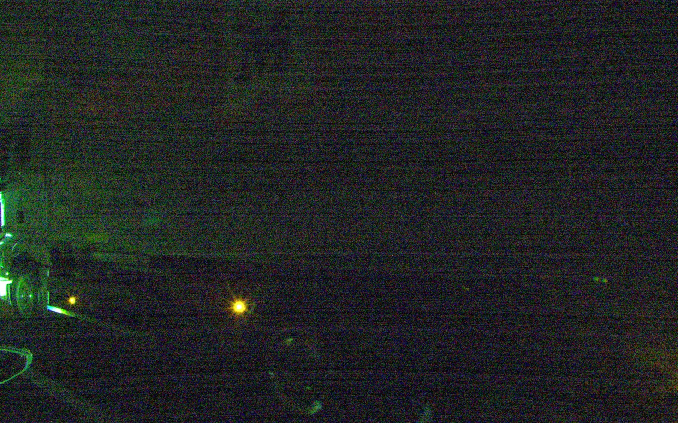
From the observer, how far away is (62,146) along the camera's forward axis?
3978 millimetres

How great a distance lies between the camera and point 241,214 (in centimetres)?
246

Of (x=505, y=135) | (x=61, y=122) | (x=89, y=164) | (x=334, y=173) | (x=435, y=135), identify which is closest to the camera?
(x=505, y=135)

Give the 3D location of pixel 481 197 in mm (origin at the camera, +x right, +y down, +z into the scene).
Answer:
(685, -95, 1669)

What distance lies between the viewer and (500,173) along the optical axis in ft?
5.21

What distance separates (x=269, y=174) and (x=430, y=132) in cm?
101

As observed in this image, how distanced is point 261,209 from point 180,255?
1.04 metres

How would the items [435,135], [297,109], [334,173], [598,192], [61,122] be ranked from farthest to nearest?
[61,122] → [297,109] → [334,173] → [435,135] → [598,192]

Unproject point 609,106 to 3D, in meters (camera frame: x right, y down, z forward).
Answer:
(1.09, -0.43, 1.40)

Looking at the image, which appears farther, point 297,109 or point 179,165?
point 179,165

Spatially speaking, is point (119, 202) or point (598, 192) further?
point (119, 202)

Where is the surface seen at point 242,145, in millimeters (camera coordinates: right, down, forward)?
(-699, -499, 2485)

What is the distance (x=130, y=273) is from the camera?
12.0 ft

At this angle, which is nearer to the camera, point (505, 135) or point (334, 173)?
point (505, 135)

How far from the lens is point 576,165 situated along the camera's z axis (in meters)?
1.46

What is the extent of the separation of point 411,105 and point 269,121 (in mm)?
1005

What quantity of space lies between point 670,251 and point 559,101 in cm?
70

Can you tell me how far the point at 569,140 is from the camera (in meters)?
1.47

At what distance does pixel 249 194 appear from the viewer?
2.43m

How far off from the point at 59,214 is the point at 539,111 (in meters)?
4.91

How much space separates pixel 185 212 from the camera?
280 cm

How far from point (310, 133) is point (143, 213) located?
192 centimetres

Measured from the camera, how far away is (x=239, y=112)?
8.22ft
